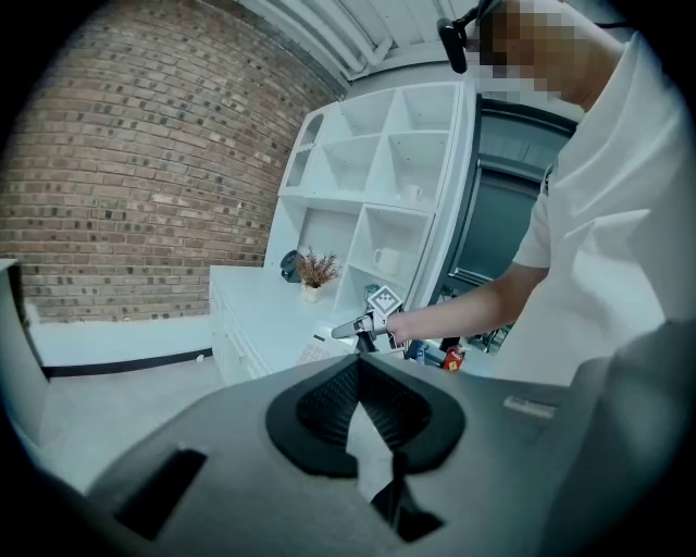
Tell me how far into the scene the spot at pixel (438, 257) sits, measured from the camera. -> approximately 76.6cm
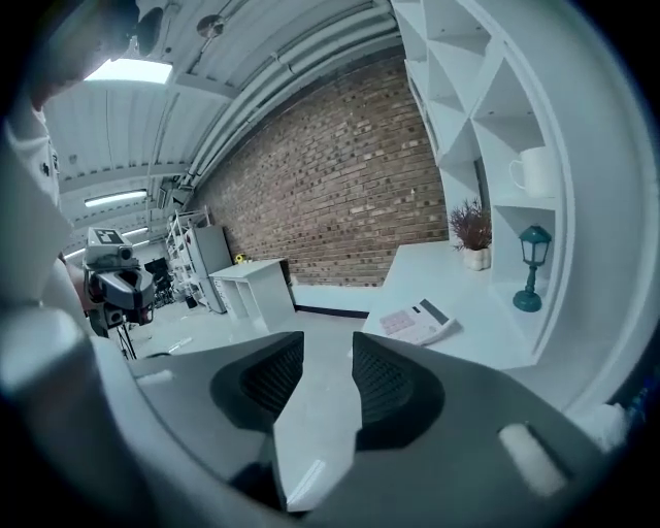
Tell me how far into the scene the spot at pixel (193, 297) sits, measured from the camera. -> approximately 298.0cm
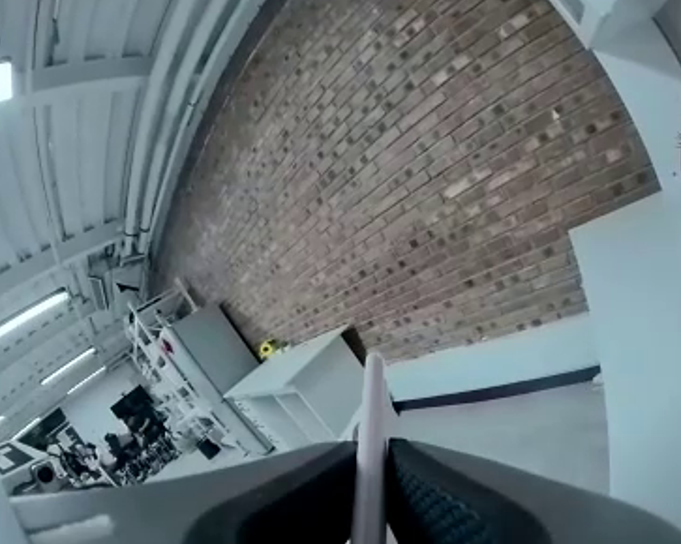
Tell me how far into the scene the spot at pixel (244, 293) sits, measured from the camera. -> approximately 252.3cm
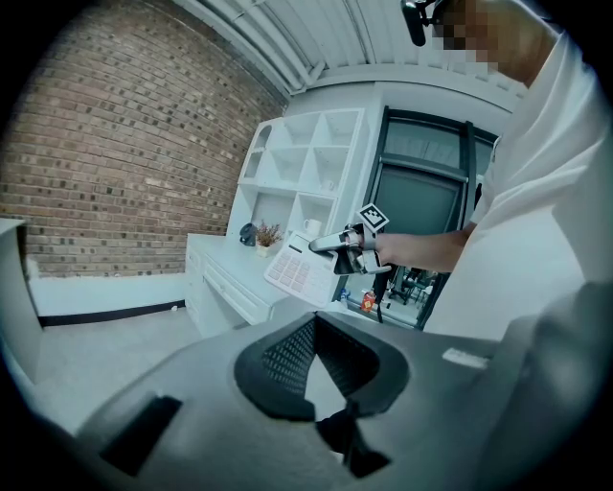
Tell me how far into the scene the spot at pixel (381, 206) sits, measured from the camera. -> approximately 132.6cm
